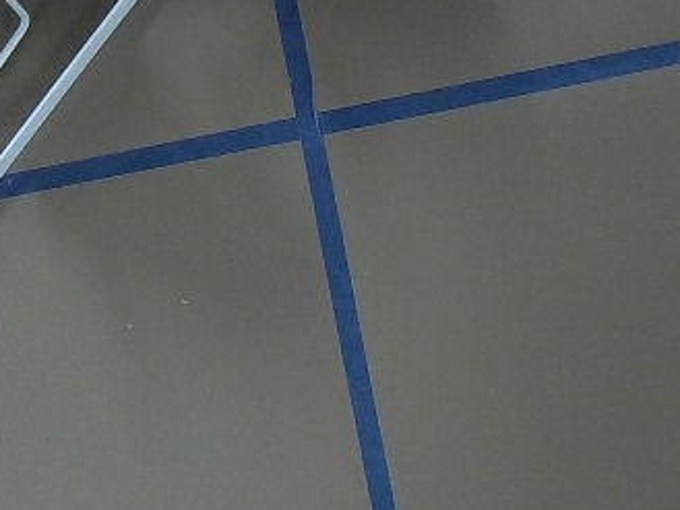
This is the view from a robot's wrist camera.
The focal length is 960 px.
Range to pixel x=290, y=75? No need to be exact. 41 centimeters
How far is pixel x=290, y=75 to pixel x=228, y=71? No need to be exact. 3 centimeters
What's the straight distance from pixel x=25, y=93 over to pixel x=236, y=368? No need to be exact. 15 centimeters
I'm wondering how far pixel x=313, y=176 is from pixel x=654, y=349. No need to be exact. 16 centimeters
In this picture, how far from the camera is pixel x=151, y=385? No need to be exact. 41 centimeters
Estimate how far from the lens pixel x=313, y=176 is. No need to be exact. 41 centimeters
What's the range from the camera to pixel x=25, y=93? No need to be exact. 41 centimeters
